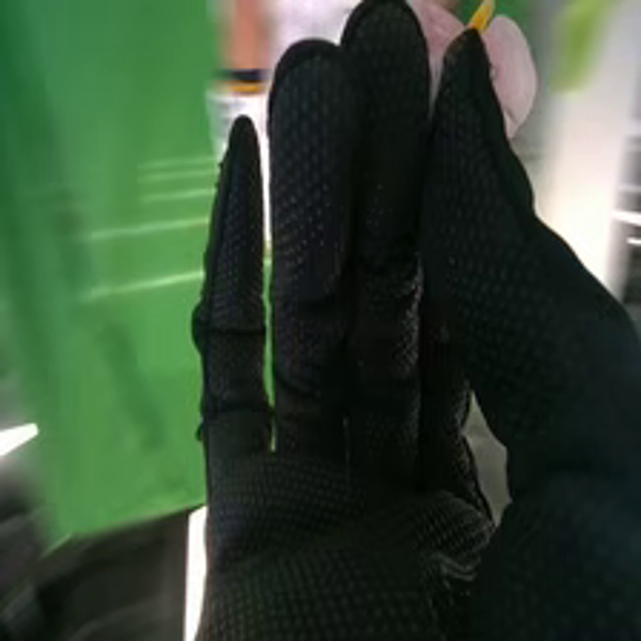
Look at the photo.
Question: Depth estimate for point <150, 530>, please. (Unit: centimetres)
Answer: 225.0

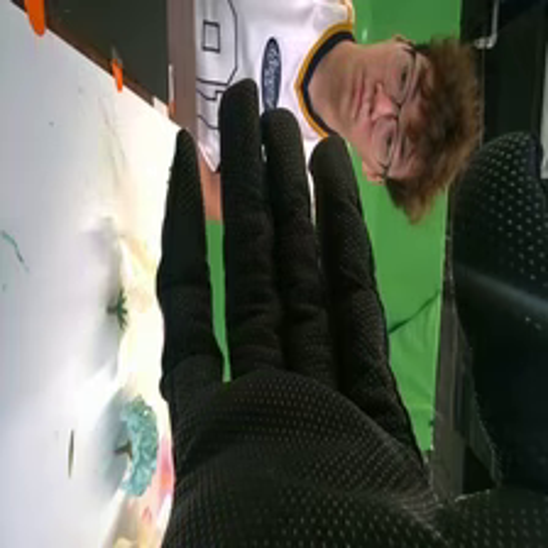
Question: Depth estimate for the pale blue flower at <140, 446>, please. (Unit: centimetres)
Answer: 21.3

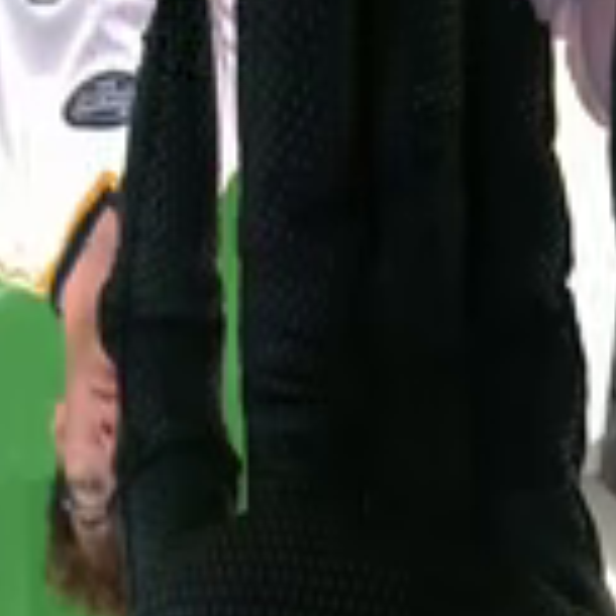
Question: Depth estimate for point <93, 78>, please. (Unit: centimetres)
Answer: 69.0

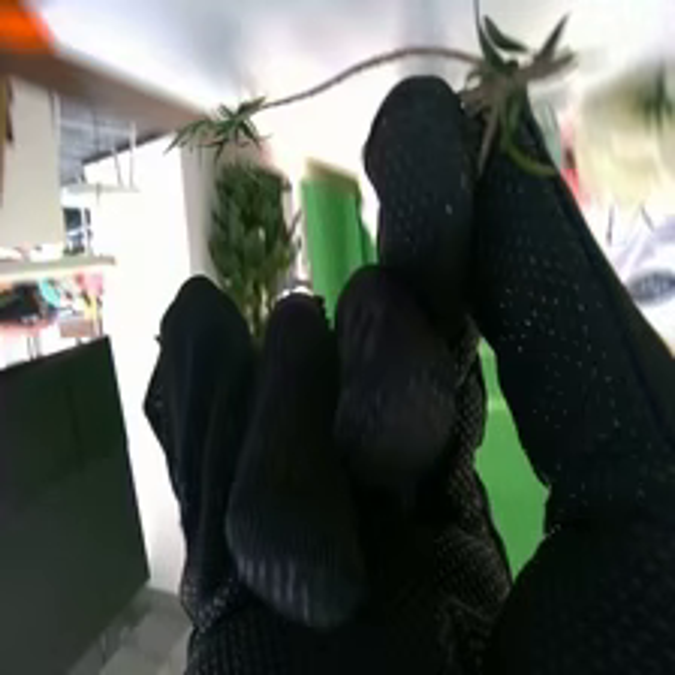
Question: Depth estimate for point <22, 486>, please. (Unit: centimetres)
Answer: 58.6

